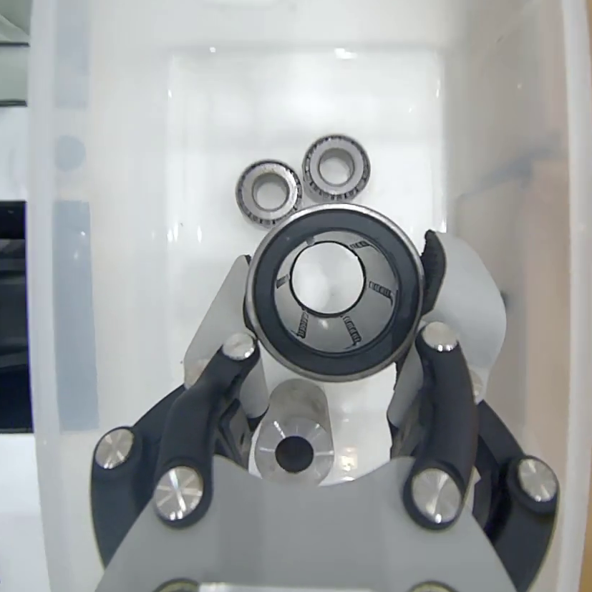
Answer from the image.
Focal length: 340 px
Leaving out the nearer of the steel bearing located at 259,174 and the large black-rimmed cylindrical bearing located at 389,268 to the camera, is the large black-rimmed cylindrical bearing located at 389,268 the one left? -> No
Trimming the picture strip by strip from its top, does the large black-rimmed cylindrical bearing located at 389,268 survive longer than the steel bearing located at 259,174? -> Yes
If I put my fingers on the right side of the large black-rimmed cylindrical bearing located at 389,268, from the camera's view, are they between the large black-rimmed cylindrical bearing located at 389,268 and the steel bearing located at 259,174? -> No
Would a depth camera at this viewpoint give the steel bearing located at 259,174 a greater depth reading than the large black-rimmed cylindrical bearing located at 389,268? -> Yes
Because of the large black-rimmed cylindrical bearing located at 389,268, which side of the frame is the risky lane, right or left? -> Right
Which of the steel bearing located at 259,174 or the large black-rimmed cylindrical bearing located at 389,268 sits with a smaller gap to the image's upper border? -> The steel bearing
